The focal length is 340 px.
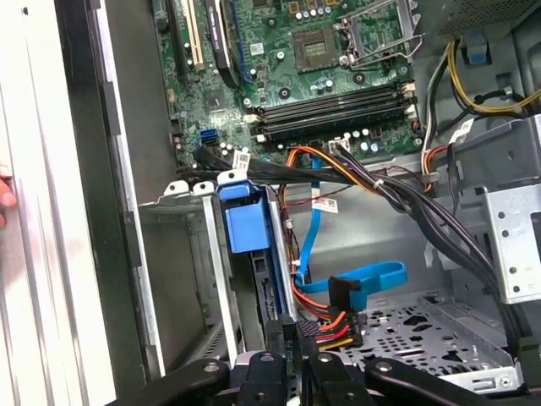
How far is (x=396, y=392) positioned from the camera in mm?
99

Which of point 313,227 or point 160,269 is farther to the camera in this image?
point 313,227

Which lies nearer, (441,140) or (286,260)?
(286,260)

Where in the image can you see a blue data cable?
(372, 277)

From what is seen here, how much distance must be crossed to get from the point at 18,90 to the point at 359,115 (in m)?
0.386

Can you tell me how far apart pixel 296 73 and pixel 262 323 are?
250 millimetres

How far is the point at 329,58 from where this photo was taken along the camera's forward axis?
0.334 meters

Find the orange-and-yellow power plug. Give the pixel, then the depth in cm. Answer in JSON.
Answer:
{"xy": [338, 325], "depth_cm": 19.8}

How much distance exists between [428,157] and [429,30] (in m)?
0.111

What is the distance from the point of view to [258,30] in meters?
0.344

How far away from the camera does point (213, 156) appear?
0.281 metres

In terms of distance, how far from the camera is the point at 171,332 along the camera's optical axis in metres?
0.247

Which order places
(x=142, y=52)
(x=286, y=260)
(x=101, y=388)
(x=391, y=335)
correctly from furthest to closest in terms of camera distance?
(x=101, y=388) > (x=142, y=52) > (x=391, y=335) > (x=286, y=260)

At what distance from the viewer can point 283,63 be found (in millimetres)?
340

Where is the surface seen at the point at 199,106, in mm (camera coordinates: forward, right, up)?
(346, -72, 104)

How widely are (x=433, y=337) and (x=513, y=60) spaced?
28.4 centimetres

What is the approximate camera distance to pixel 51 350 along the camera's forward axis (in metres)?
0.371

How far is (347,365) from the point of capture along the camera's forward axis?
0.371 feet

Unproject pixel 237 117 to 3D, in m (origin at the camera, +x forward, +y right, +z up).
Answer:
(0.342, -0.033, 0.092)
